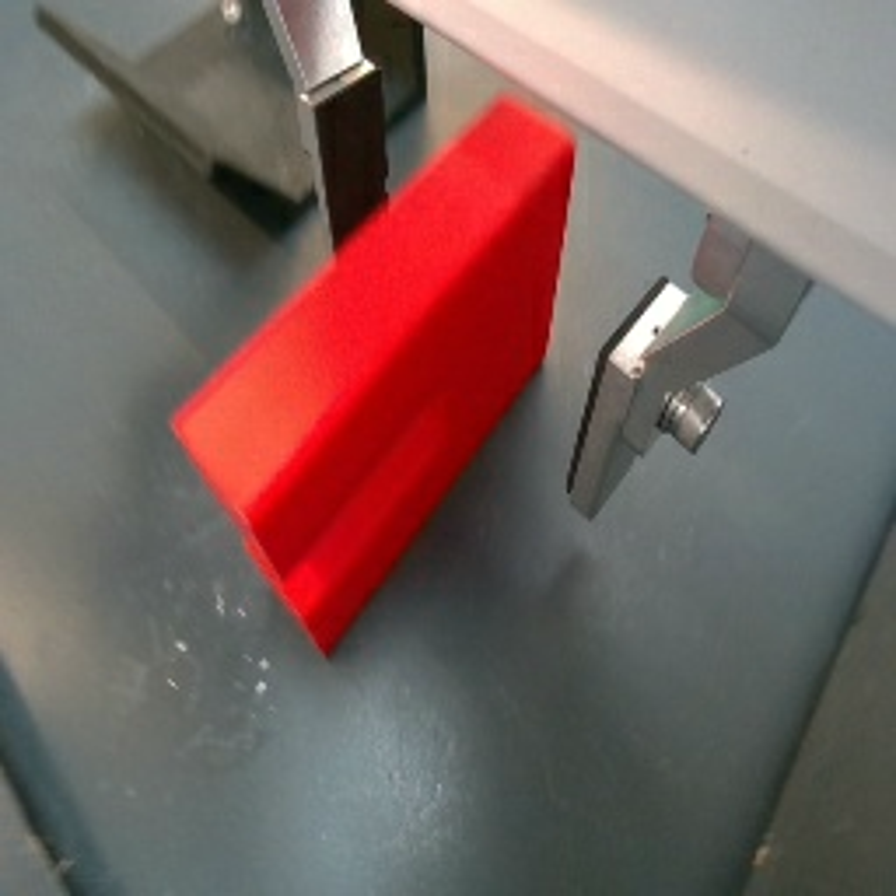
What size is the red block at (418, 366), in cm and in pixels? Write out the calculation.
Real size ~ 10.0 cm
Edge pixels: (247, 538), (566, 219)
Size in the image = sqrt((566 - 247)**2 + (538 - 219)**2) = 451 px
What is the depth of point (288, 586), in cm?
11.5
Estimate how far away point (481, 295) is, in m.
0.125
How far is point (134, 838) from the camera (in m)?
0.131
